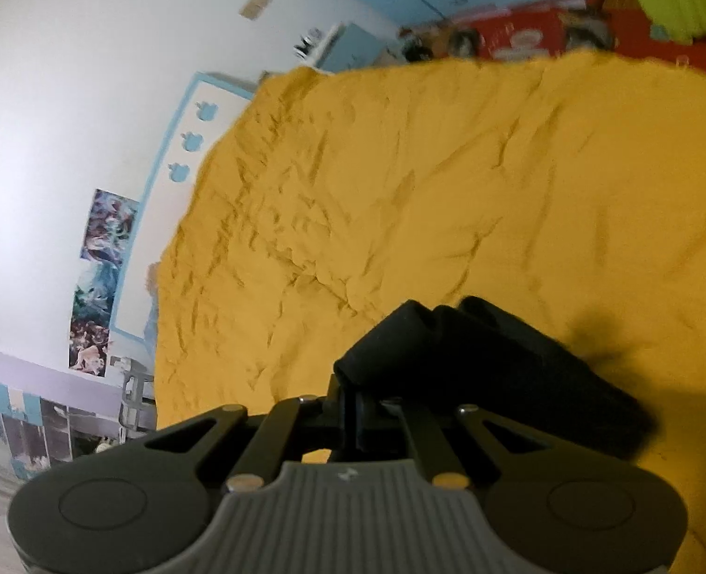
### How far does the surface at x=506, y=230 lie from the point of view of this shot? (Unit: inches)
10.3 inches

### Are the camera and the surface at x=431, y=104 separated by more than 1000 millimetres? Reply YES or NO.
NO

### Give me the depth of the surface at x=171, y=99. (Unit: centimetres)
142.5 centimetres

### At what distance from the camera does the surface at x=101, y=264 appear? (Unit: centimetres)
165.2 centimetres

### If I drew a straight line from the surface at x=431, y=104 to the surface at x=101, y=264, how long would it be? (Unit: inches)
78.5 inches

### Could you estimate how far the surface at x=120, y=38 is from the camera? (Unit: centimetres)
113.0 centimetres

